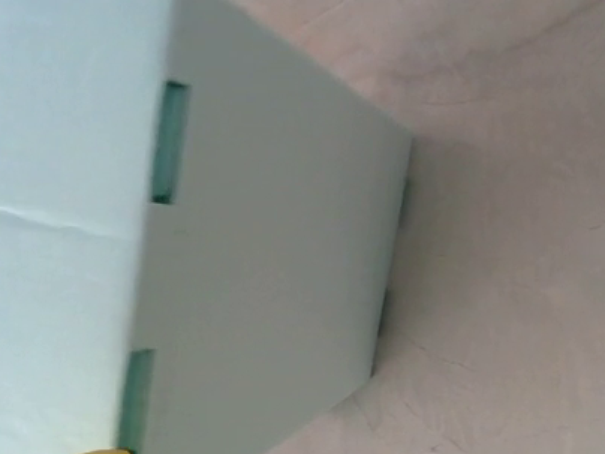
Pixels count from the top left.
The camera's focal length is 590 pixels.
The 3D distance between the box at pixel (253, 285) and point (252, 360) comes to 2 cm.
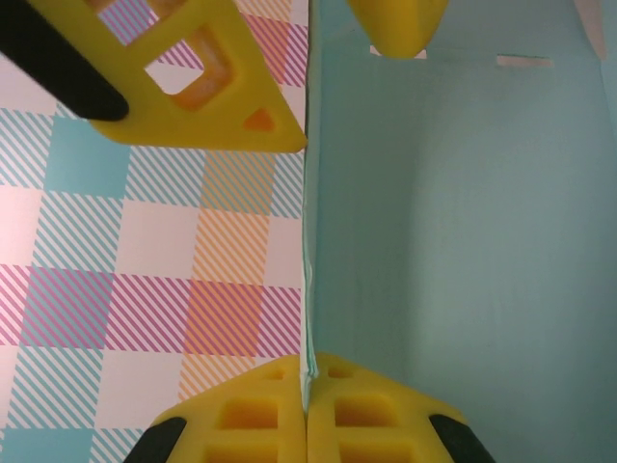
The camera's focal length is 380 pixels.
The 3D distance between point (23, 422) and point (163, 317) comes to 18 cm.
